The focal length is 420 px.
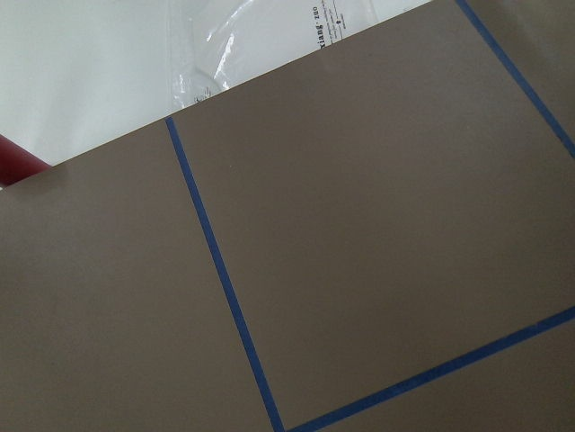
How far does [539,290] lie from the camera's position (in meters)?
0.410

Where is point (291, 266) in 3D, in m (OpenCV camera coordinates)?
(0.004, 0.052, 0.451)

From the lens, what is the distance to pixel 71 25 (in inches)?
28.67

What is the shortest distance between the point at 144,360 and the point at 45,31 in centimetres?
62.2

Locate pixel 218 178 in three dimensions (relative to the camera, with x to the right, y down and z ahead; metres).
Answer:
(-0.082, -0.047, 0.495)

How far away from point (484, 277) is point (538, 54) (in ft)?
0.913

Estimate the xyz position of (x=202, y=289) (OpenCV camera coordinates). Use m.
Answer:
(-0.093, 0.077, 0.457)

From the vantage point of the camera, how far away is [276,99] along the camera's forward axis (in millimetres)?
518

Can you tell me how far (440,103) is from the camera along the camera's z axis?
486 mm

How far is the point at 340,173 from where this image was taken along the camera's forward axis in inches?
18.74

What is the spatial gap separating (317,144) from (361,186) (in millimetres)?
74

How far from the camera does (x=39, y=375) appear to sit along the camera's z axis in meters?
0.452

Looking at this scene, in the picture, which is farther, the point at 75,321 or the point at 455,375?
the point at 75,321

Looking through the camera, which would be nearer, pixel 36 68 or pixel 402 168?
pixel 402 168

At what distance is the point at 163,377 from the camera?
0.434 m

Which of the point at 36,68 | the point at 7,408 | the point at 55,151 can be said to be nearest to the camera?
the point at 7,408

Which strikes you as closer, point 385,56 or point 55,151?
point 385,56

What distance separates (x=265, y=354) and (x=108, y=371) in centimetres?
17.0

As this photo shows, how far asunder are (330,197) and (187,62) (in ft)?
1.206

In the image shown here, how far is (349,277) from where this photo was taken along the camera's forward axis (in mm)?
439

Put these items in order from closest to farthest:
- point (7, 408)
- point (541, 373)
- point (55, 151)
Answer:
point (541, 373), point (7, 408), point (55, 151)

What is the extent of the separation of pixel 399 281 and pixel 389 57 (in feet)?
0.906

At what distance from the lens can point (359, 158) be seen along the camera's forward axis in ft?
1.569
